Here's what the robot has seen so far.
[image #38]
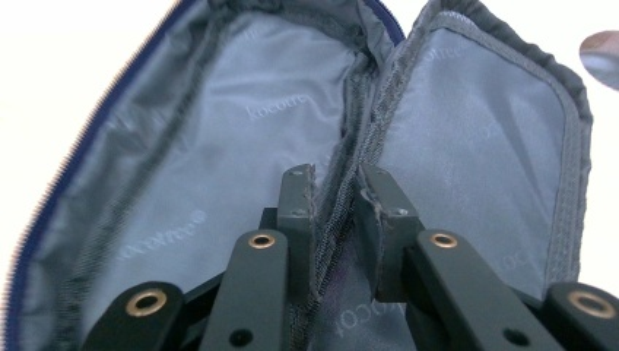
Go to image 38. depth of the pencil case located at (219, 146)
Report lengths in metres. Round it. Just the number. 0.16
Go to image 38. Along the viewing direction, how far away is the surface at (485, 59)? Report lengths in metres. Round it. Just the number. 0.15
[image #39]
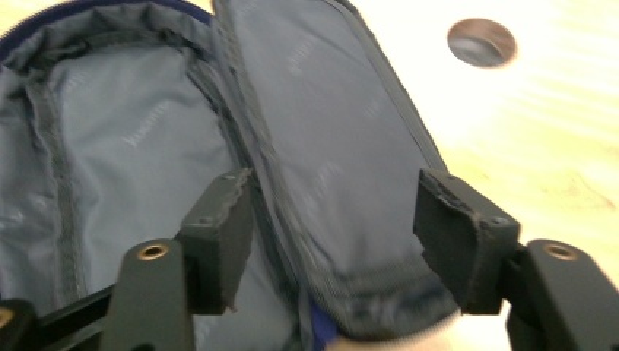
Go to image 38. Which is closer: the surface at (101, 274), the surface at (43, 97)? surface at (101, 274)
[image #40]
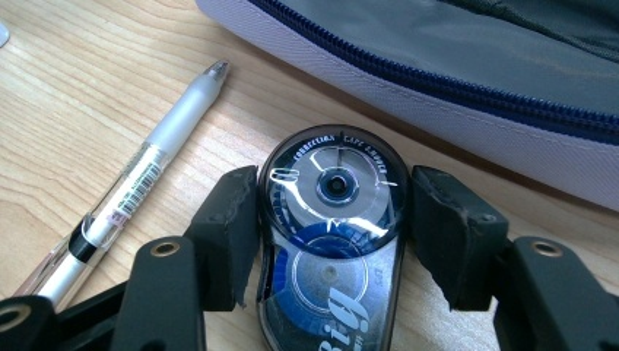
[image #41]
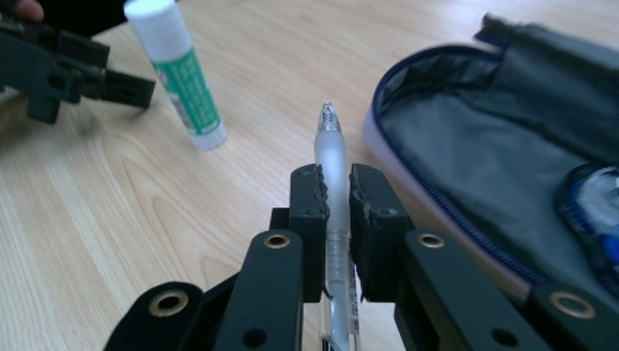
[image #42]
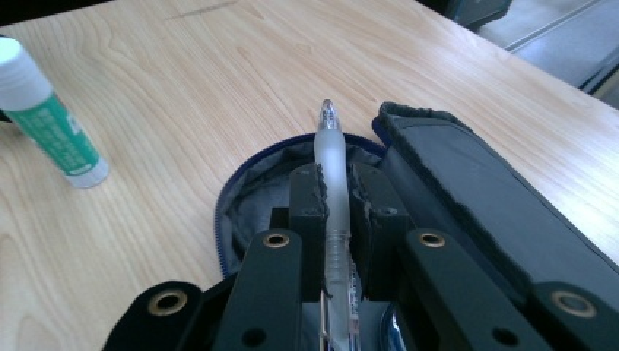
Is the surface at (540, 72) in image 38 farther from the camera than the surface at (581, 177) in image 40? yes
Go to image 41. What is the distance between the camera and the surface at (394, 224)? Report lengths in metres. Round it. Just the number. 0.08
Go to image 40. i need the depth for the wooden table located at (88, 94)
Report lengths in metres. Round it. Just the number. 0.14
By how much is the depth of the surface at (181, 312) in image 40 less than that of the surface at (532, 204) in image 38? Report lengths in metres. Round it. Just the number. 0.08
